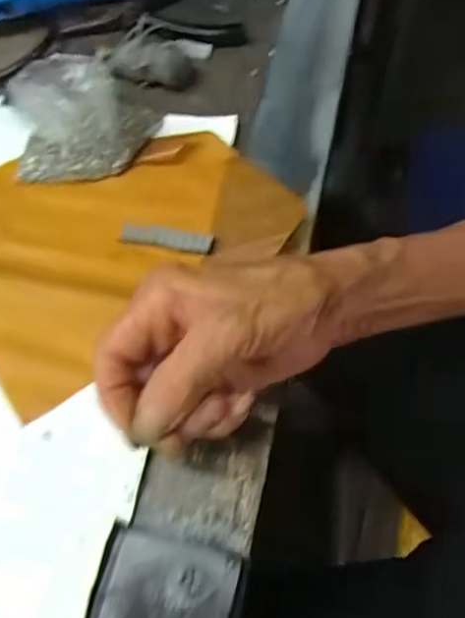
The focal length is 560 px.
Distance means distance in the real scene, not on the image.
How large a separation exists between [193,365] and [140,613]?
10.7 centimetres

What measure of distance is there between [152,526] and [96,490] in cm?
3.1

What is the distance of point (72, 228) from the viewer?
0.35 m

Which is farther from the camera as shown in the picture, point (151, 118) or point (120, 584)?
point (151, 118)

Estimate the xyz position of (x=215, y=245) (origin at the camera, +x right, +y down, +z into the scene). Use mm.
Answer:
(-10, -38, 335)

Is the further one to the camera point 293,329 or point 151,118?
point 151,118

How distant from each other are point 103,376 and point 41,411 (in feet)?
0.24

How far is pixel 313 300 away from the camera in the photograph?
0.766ft

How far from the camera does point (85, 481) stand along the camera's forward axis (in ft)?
0.88

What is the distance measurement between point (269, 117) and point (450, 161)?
3.572ft

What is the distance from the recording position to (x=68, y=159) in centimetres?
36.7

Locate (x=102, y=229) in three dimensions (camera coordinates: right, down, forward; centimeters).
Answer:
(-8.1, -5.0, 34.8)

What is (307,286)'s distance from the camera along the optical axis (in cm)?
23.3

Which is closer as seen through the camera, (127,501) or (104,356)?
(104,356)

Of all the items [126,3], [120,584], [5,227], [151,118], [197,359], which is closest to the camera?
[197,359]

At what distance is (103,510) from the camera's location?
0.26 metres

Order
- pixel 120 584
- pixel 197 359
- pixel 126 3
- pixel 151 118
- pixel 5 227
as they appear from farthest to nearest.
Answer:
pixel 126 3
pixel 151 118
pixel 5 227
pixel 120 584
pixel 197 359

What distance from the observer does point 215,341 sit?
21.9 cm

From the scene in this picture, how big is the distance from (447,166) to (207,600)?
133.9 cm

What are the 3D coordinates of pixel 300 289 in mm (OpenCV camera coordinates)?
(28, -8, 231)

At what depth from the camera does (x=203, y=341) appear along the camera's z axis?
8.65 inches

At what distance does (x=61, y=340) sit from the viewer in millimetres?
300

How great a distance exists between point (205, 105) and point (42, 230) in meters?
0.15
